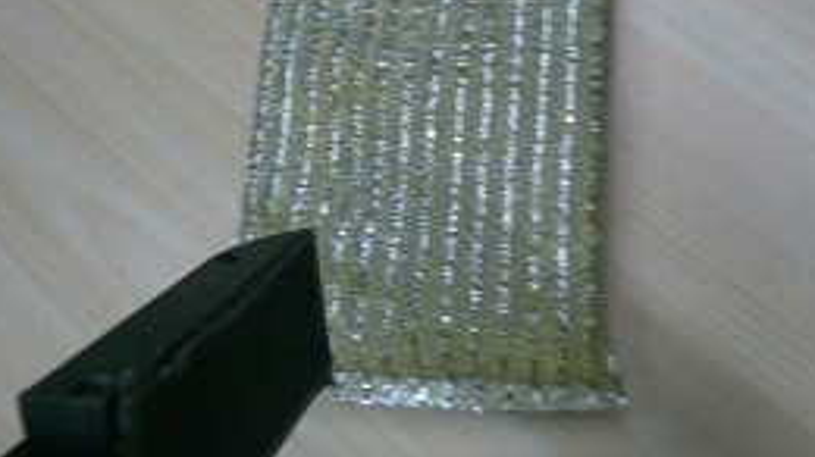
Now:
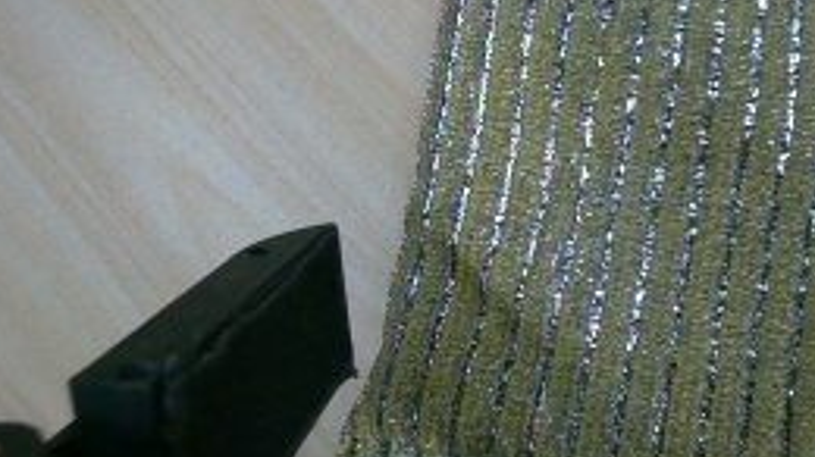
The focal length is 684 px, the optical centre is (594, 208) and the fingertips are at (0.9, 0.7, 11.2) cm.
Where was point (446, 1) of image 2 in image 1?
[269, 56]
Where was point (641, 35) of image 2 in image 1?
[385, 57]
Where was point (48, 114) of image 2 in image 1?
out of view
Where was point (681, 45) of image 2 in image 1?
[413, 58]
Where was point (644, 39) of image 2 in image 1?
[387, 59]
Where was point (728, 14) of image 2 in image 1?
[446, 34]
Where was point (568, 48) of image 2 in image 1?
[340, 71]
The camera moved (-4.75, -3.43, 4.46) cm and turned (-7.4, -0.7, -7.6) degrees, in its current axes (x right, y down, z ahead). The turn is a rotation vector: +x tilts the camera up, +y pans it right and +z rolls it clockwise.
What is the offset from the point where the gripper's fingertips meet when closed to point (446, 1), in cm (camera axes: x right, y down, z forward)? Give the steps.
Match in image 1: (269, 56)
Lens distortion: small
With the camera's turn undone = (269, 56) rotated by (7.4, 0.7, 7.6) degrees = (295, -82)
Parallax in x = 295 − 446 = -151 px
Pixels from centre = 295 − 594 = -299 px
Depth = (focal length × move right − pixels from centre × move ahead) / parallax = (684 × (-4.75) − (-299) × 4.46) / (-151) = (-3249 − (-1333.54)) / (-151) = -1915.46 / (-151) = 12.7 cm
Right of the camera = (x − centre x) × depth / focal length = (446 − 594) × 12.7 / 684 = -2.7 cm
Down from the camera = (y − centre y) × depth / focal length = (1 − 208) × 12.7 / 684 = -3.8 cm
Offset = (right, down, depth) − fingertips = (-2.7, -3.8, 12.7) − (0.9, 0.7, 11.2) = (-3.6, -4.5, 1.5) cm
If I closed now, would that point be between the fingertips? no
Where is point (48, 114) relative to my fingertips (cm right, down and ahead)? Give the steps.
Match in image 1: out of view, so can't triangulate
Depth by eye ≈ 13.7 cm
Right of the camera ≈ -11.1 cm
Down from the camera ≈ -1.9 cm
Offset = (right, down, depth) − fingertips = (-11.1, -1.9, 13.7) − (0.9, 0.7, 11.2) = (-12.0, -2.6, 2.5) cm
If I closed now, would that point be between the fingertips? no
